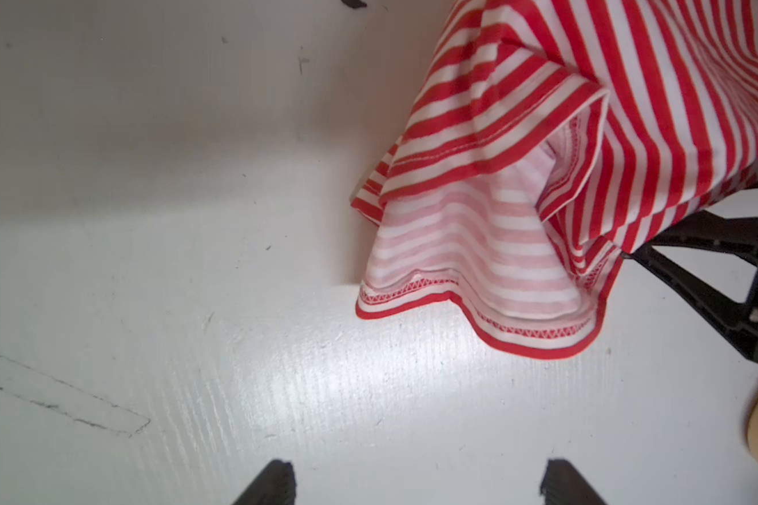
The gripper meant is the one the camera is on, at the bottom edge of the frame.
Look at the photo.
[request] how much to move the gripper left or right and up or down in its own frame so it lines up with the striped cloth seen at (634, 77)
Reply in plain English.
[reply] It's 75 mm to the right and 82 mm up in the gripper's frame.
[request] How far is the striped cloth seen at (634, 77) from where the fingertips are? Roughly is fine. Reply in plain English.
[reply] 138 mm away.
